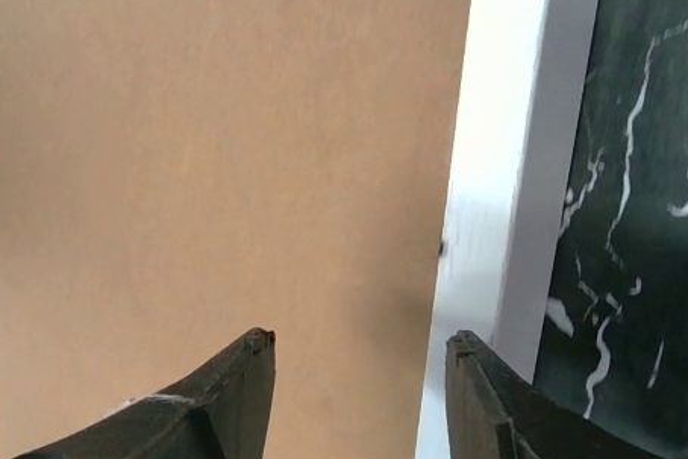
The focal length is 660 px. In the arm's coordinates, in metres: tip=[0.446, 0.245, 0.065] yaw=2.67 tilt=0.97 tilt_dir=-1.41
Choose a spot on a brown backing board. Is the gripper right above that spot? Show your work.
Brown backing board: pixel (211, 123)
Spot straight below the gripper: (426, 322)
Gap right in the picture ≈ -0.084 m
Gap up in the picture ≈ 0.054 m
Picture right, in the arm's axes = (cos(yaw), sin(yaw)) = (cos(2.67), sin(2.67)) = (-0.891, 0.454)
Picture up, in the arm's axes = (-sin(yaw), cos(yaw)) = (-0.454, -0.891)
Move = gap right × picture right + gap up × picture up = -0.084 × (-0.891, 0.454) + 0.054 × (-0.454, -0.891) = (0.050, -0.086) m
Goal = tip + move = (0.446, 0.245) + (0.050, -0.086) = (0.496, 0.159) m
Length of the move = √(0.050² + (-0.086)²) = 0.099 m
Lined up (within 0.02 m)? 0.099 ≥ 0.02, so no
